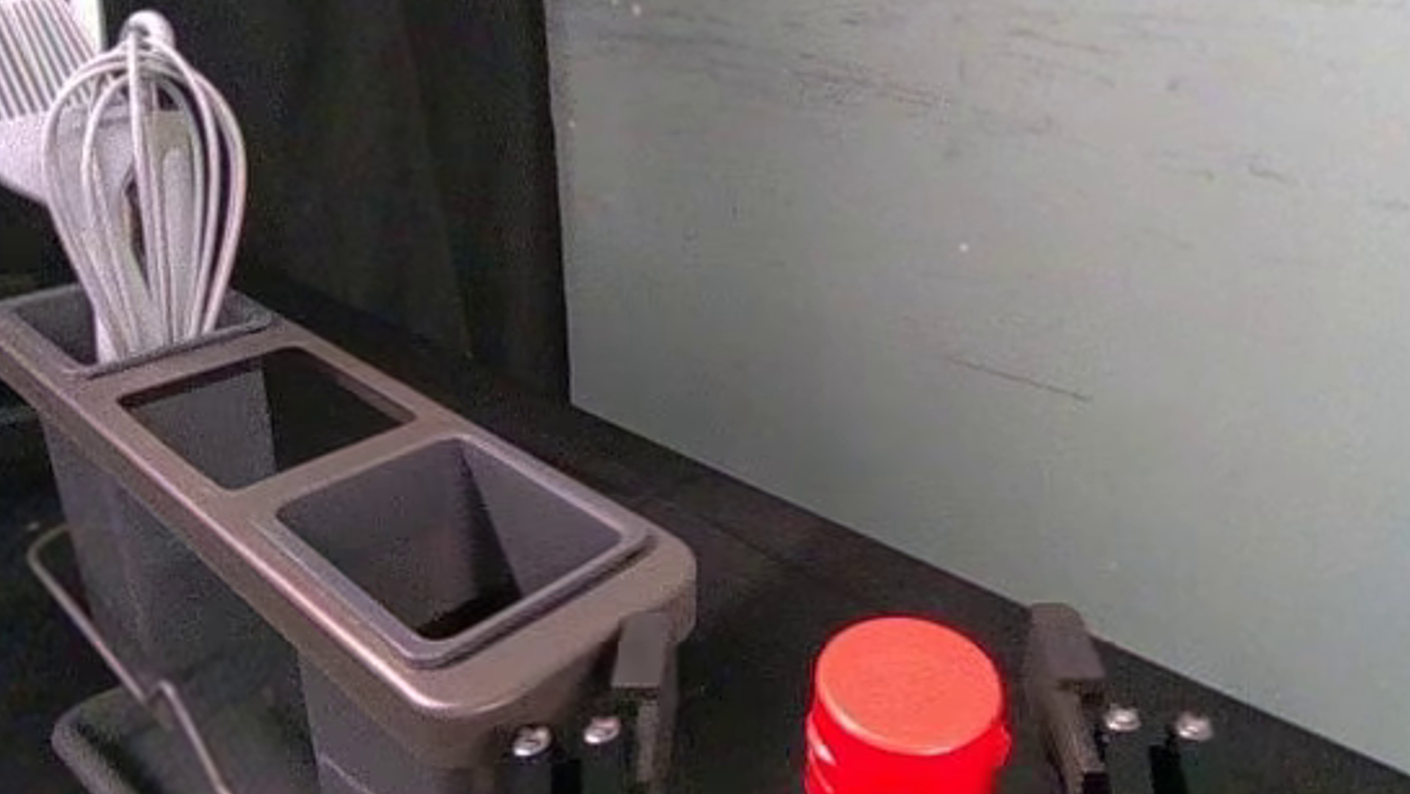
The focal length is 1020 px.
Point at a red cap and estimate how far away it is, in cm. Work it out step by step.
Location: (906, 738)
Opposite edges: (805, 737), (1010, 737)
Size in the image = 1010 - 805 = 205 px
True size ≈ 3.1 cm
Depth = focal length · true size / size in the image = 1020 · 3.1 / 205 = 15.4 cm
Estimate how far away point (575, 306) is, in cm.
102.4
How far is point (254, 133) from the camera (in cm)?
85.1
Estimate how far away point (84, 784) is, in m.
0.330
